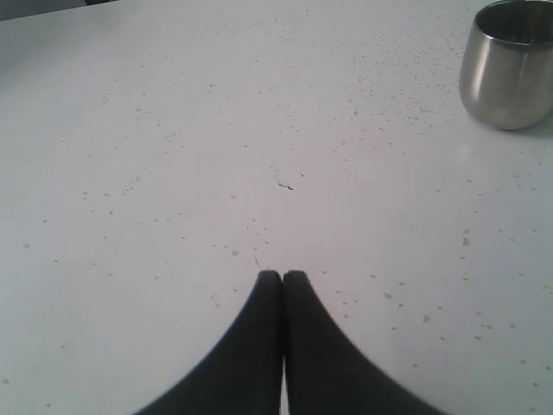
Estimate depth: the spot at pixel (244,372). 70 millimeters.
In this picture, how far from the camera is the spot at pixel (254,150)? 365 millimeters.
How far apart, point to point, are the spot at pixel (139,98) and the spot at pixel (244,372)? 432 millimeters.
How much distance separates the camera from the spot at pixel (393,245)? 275 millimeters.
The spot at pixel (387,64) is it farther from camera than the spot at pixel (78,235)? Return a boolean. True
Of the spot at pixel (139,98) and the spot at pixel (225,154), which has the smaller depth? The spot at pixel (225,154).
